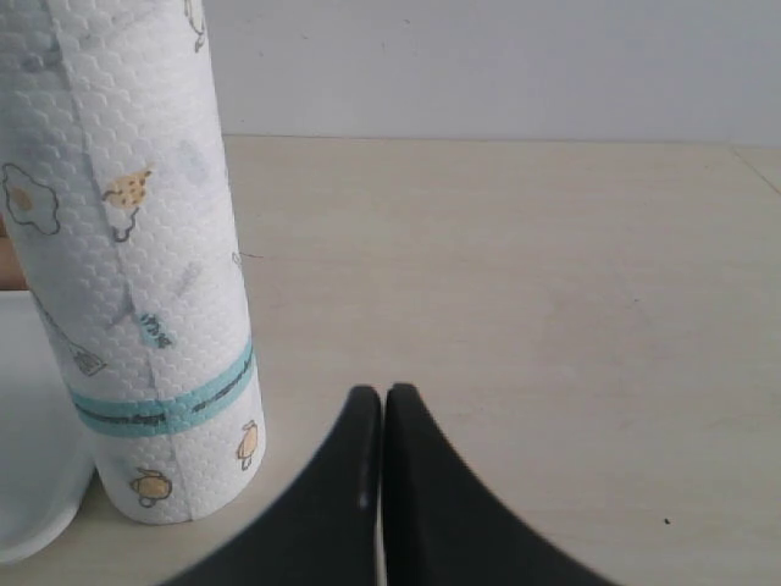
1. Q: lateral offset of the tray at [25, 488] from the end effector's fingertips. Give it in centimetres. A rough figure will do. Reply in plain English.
The side offset from the fingertips to the tray works out to 18 centimeters left.
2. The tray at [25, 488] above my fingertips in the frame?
No.
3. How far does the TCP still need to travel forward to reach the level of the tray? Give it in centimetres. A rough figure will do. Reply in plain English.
Along the gripper's pointing direction, the tray lies ahead of the fingertips by 14 centimeters.
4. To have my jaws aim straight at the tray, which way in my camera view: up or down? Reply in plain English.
In the wrist camera frame, the gripper points at the tray by going down.
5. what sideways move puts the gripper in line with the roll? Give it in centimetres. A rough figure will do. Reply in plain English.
The side offset from the fingertips to the roll works out to 9 centimeters left.
